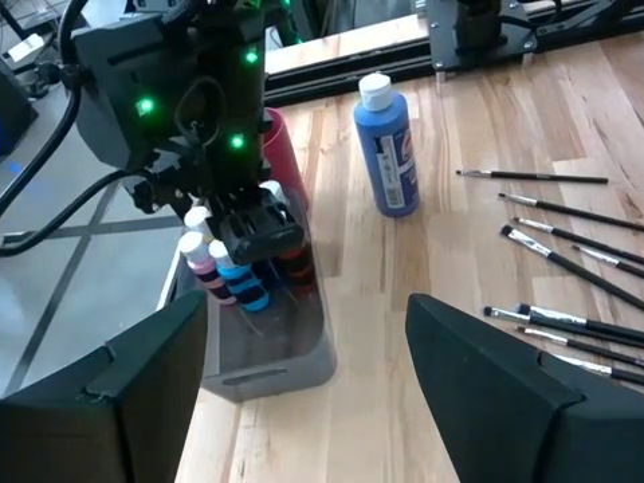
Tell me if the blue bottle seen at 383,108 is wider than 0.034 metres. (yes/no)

Yes

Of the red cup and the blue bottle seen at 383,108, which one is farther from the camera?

The red cup

